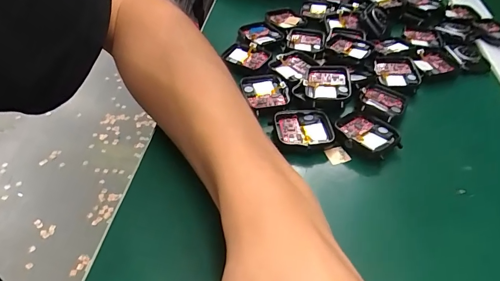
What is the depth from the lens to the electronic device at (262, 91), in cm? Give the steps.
Edges: (244, 96), (288, 87)
True span parallel to the image plane ≈ 3.7 cm
Apparent span = √((288 − 244)² + (96 − 87)²) = 45 px
Focal length ≈ 360 px
Depth = focal length × true span / apparent span = 360 × 3.7 / 45 = 29.6 cm
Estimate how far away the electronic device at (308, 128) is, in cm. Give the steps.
Edges: (274, 129), (332, 127)
True span parallel to the image plane ≈ 4.4 cm
Apparent span = √((332 − 274)² + (129 − 127)²) = 58 px
Depth = focal length × true span / apparent span = 360 × 4.4 / 58 = 27.3 cm
